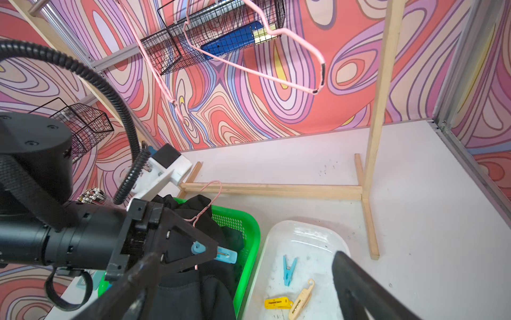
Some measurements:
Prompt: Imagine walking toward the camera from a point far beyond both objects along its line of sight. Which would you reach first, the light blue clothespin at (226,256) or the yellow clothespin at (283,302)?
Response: The yellow clothespin

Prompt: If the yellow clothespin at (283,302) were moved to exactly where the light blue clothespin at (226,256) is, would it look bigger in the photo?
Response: Yes

